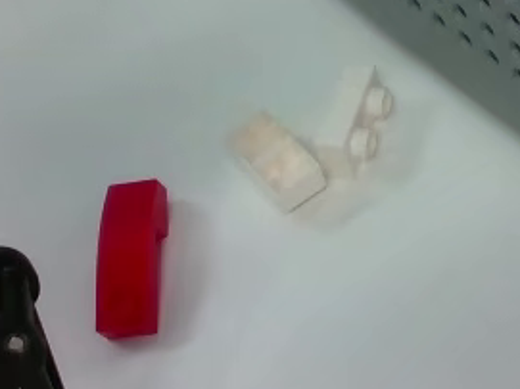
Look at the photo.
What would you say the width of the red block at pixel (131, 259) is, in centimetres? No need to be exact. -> About 2cm
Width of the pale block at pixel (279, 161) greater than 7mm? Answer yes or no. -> Yes
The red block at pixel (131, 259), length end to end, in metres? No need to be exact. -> About 0.05m
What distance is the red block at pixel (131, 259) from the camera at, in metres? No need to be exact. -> About 0.32m
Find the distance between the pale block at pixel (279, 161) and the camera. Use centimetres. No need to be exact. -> About 34cm
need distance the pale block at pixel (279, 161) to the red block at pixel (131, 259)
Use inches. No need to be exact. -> About 2in
